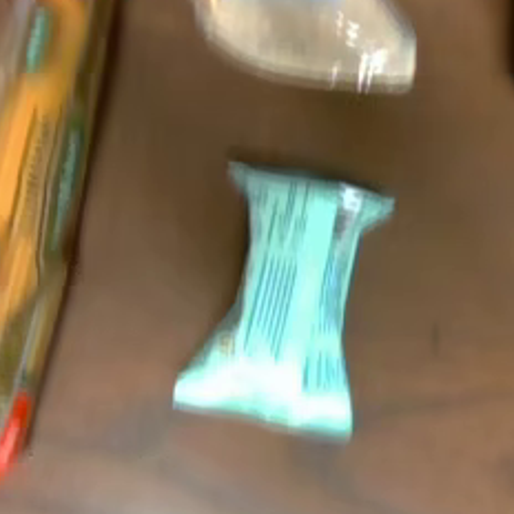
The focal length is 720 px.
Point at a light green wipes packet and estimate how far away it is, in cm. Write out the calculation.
Position in the image: (269, 377)
Edge pixels: (261, 420), (306, 176)
Size in the image = √((306 − 261)² + (420 − 176)²) = 248 px
Physical size ≈ 12.1 cm
Depth = focal length × physical size ÷ size in the image = 720 × 12.1 ÷ 248 = 35.1 cm
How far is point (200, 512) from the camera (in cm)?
35.3
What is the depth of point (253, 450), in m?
0.360
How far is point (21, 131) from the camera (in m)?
0.310
